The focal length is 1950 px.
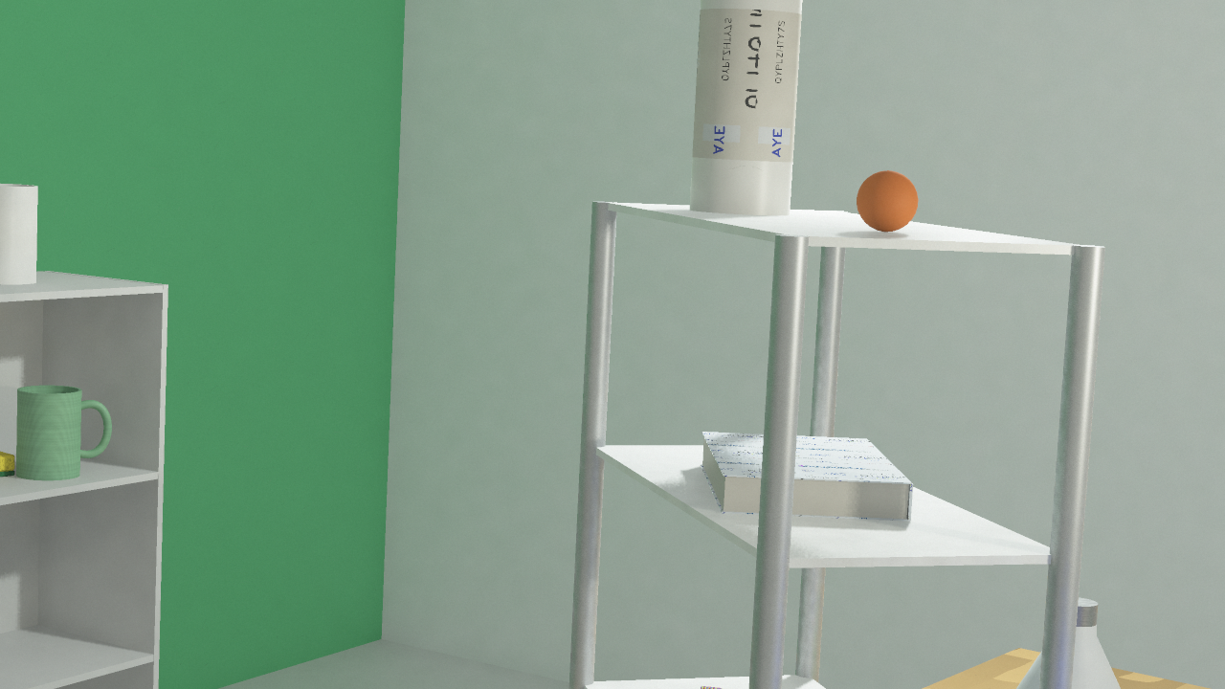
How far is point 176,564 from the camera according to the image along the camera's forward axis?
4498 millimetres

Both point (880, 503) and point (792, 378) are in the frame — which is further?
point (880, 503)

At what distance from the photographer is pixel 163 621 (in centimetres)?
448.0

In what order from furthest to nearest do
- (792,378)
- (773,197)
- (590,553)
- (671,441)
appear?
1. (671,441)
2. (590,553)
3. (773,197)
4. (792,378)

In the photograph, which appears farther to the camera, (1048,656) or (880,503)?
(880,503)

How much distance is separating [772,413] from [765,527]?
0.069 meters

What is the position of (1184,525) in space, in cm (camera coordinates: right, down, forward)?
(117.3, 37.2, 400.2)

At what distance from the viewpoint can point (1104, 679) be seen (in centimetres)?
147.9

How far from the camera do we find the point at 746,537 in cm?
124.5

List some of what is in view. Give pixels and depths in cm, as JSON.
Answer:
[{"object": "ball", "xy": [887, 201], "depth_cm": 125.3}]

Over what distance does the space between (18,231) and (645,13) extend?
2543 mm

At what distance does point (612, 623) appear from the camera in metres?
4.775

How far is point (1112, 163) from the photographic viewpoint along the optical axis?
4033 millimetres

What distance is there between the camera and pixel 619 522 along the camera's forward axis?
474.5 cm

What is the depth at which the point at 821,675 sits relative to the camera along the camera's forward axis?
4.475 m

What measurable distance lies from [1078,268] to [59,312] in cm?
159.6

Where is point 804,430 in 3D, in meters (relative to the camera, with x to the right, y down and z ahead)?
(0.439, 0.196, 4.457)

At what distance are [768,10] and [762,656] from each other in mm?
499
